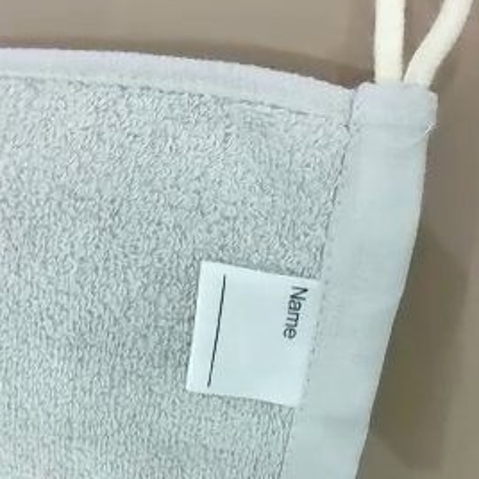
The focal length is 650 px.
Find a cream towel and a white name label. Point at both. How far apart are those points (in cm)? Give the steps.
Cream towel: at (2, 304), depth ≈ 15.3 cm
White name label: at (247, 358), depth ≈ 15.3 cm
Difference in the image plane ≈ 6.3 cm
Depth difference = 15.3 - 15.3 = 0.0 cm
Distance = √(difference in the image plane² + depth difference²) = √(6.3² + 0.0²) = 6.3 cm
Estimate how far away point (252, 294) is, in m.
0.148
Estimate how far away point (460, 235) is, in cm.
14.1
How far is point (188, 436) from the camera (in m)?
0.161
